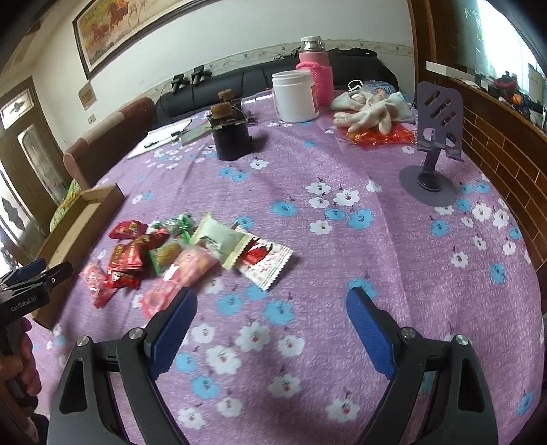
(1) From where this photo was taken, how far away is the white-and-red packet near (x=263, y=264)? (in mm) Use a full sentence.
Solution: Measured from the camera, the white-and-red packet near (x=263, y=264) is 173 mm away.
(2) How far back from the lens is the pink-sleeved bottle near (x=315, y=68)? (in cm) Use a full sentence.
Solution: The pink-sleeved bottle near (x=315, y=68) appears at a camera distance of 35.6 cm.
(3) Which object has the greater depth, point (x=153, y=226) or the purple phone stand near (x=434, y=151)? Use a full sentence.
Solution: In terms of distance to the camera, between point (x=153, y=226) and the purple phone stand near (x=434, y=151) the larger belongs to point (x=153, y=226).
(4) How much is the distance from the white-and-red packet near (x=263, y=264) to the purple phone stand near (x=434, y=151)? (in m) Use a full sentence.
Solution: The direct distance between the white-and-red packet near (x=263, y=264) and the purple phone stand near (x=434, y=151) works out to 0.219 m.
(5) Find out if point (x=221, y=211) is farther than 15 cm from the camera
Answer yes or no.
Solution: Yes.
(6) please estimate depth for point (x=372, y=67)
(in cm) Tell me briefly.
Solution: The range from the camera to point (x=372, y=67) is 97.2 cm.
